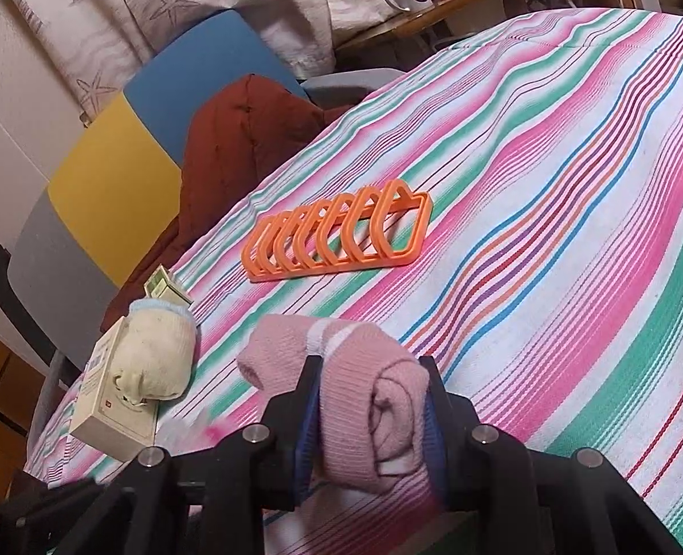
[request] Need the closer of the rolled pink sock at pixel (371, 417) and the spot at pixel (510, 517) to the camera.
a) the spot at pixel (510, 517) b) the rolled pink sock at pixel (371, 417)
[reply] a
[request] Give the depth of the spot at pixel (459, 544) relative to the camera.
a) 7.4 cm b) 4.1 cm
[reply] a
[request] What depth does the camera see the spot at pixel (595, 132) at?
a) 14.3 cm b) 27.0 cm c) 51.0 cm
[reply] a
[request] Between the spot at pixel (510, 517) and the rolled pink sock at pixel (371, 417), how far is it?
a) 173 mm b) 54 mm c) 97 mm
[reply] b
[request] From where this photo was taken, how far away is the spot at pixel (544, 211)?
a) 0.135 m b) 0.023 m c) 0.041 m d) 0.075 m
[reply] a
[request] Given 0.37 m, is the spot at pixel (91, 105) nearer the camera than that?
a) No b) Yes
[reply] a
